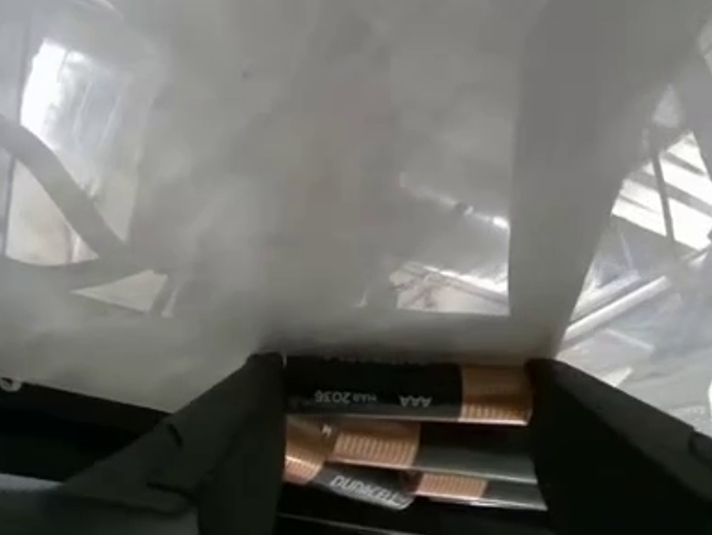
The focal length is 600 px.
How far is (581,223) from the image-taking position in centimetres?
7.5

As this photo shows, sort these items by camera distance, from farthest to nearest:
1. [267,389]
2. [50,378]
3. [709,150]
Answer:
[50,378] > [267,389] > [709,150]

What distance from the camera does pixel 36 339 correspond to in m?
0.097

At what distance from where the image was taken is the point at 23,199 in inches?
2.76

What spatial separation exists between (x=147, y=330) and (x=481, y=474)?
66mm

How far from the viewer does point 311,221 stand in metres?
0.075

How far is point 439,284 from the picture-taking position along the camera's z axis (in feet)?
0.280

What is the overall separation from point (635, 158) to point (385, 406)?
0.181ft

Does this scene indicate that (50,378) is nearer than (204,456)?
No

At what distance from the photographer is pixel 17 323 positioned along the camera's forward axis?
92 mm

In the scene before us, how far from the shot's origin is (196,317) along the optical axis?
0.091 meters

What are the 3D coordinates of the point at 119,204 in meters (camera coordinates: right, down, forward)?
(-0.029, -0.008, 0.071)

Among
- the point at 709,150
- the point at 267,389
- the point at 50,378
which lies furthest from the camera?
the point at 50,378

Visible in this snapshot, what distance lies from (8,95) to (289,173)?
30 millimetres

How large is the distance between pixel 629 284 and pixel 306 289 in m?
0.046

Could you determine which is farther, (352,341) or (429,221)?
(352,341)

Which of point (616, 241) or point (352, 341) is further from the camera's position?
point (352, 341)

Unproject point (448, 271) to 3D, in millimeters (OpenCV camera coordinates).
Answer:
(13, 1, 83)

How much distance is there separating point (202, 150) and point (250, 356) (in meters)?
0.045

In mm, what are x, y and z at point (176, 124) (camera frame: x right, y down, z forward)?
(-19, -15, 62)

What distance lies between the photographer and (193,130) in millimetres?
63

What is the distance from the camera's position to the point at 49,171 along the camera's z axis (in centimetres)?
6.7

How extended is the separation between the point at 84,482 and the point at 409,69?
52 millimetres
